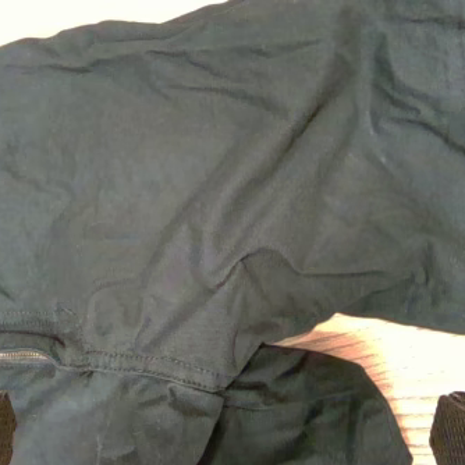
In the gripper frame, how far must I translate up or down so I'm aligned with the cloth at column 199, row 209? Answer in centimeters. 2.9cm down.
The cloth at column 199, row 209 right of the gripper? no
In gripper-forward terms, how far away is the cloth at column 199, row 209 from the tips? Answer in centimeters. About 21.0cm.
